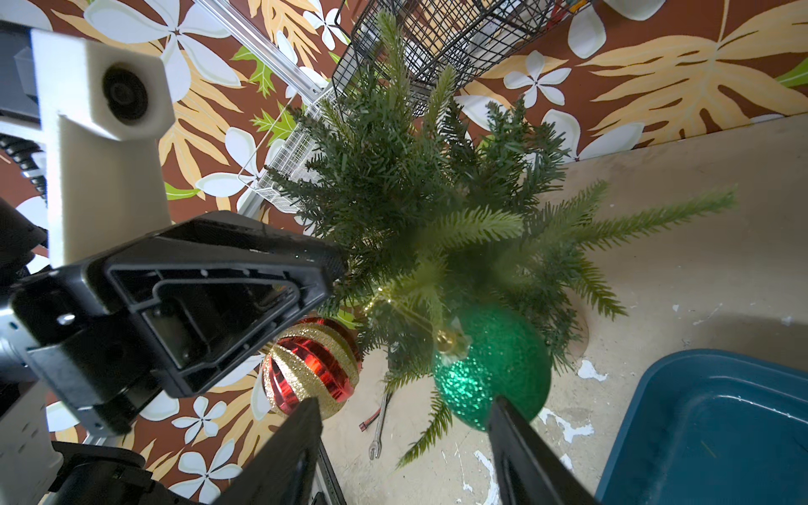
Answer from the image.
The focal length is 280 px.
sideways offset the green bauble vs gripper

Just about 1.7 inches right.

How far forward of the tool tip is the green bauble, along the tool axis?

1.0 inches along the approach axis.

